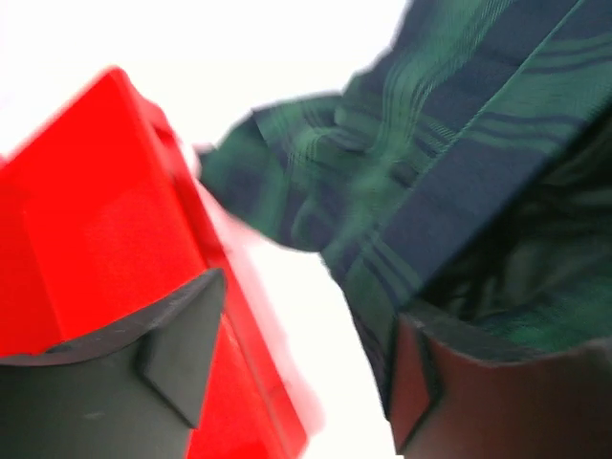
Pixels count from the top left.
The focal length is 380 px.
Query: point (340, 365) further from lens than point (191, 175)
Answer yes or no.
Result: no
Query: Find the real distance, not the image one, between point (86, 154) and point (340, 365).
Result: Best guess: 0.396 m.
Query: Of point (182, 360) and point (25, 150), which has the smaller depth?
Result: The closer one is point (182, 360).
Query: What's the camera's distance to point (31, 260)?
Result: Roughly 0.486 m from the viewpoint.
Query: Please report the distance between the lens and point (86, 154).
Result: Close to 0.463 m.
